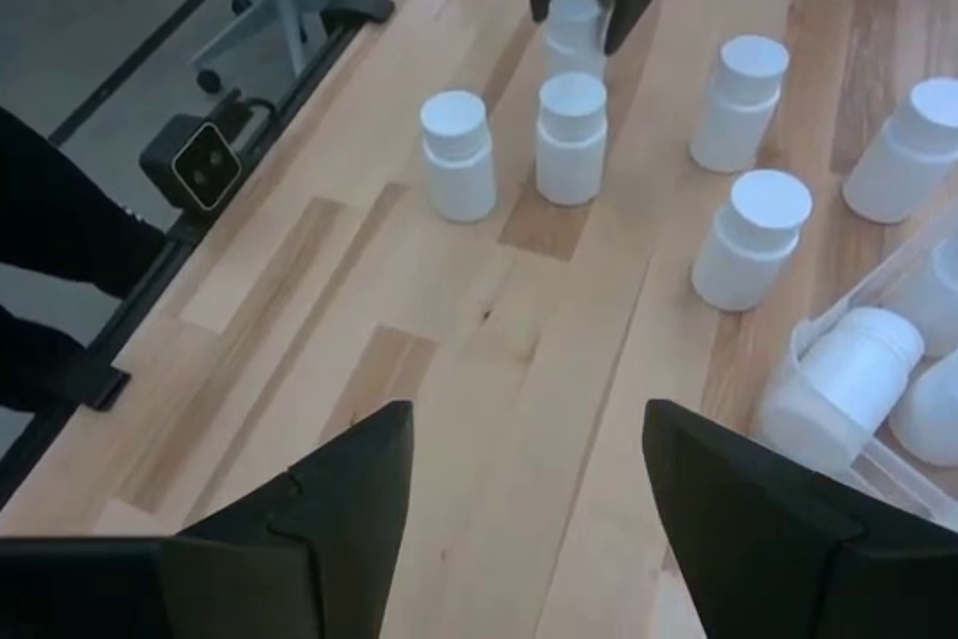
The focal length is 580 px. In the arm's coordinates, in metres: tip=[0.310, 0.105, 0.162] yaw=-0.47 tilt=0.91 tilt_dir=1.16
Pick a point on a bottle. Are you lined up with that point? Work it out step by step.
Bottle: pixel (921, 142)
Spot straight below the gripper: (529, 565)
Offset right in the picture ≈ 0.204 m
Offset up in the picture ≈ 0.186 m
Picture right, in the arm's axes = (cos(yaw), sin(yaw)) = (cos(-0.47), sin(-0.47)) = (0.892, -0.453)
Picture up, in the arm's axes = (-sin(yaw), cos(yaw)) = (0.453, 0.892)
Move = offset right × picture right + offset up × picture up = 0.204 × (0.892, -0.453) + 0.186 × (0.453, 0.892) = (0.266, 0.074) m
Goal = tip + move = (0.310, 0.105) + (0.266, 0.074) = (0.576, 0.179) m
Length of the move = √(0.266² + 0.074²) = 0.276 m
Lined up (within 0.02 m)? 0.276 ≥ 0.02, so no
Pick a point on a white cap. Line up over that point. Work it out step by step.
White cap: pixel (451, 114)
Spot straight below the gripper: (529, 565)
Offset right in the picture ≈ -0.034 m
Offset up in the picture ≈ 0.214 m
Picture right, in the arm's axes = (cos(yaw), sin(yaw)) = (cos(-0.47), sin(-0.47)) = (0.892, -0.453)
Picture up, in the arm's axes = (-sin(yaw), cos(yaw)) = (0.453, 0.892)
Move = offset right × picture right + offset up × picture up = -0.034 × (0.892, -0.453) + 0.214 × (0.453, 0.892) = (0.067, 0.206) m
Goal = tip + move = (0.310, 0.105) + (0.067, 0.206) = (0.377, 0.311) m
Length of the move = √(0.067² + 0.206²) = 0.217 m
Lined up to begin with (within 0.02 m)? 0.217 ≥ 0.02, so no
